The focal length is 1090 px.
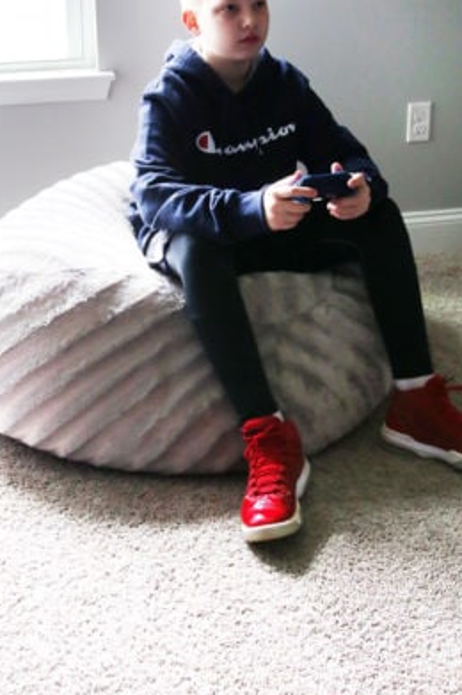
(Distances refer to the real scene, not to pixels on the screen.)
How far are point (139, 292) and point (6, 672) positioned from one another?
67 centimetres

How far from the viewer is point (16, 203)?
8.92 ft

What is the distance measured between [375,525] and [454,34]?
1564 mm

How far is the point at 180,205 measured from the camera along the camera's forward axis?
188 cm

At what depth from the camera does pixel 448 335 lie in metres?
2.50

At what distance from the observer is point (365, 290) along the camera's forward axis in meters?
2.07

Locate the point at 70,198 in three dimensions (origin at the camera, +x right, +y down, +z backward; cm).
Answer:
(-33, -31, -224)

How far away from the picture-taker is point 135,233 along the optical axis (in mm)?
2170

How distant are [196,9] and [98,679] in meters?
1.20

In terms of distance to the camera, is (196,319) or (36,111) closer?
(196,319)

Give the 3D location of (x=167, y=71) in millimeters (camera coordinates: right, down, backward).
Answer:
(-120, -524, -2041)

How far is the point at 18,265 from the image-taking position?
1.96m

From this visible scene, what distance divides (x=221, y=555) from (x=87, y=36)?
4.85ft

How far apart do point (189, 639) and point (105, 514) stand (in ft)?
1.12

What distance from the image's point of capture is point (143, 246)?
2068mm

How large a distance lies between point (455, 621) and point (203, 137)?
3.15 ft

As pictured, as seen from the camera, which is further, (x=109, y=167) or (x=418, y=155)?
(x=418, y=155)

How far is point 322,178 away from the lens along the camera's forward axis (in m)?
1.81

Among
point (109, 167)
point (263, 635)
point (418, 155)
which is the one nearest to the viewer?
point (263, 635)

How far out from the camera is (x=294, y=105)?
2090 millimetres

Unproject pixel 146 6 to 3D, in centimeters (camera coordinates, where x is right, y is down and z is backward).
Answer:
(-21, -83, -260)

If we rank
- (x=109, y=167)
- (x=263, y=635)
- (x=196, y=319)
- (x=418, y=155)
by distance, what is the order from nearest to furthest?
(x=263, y=635) → (x=196, y=319) → (x=109, y=167) → (x=418, y=155)

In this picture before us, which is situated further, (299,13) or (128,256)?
(299,13)
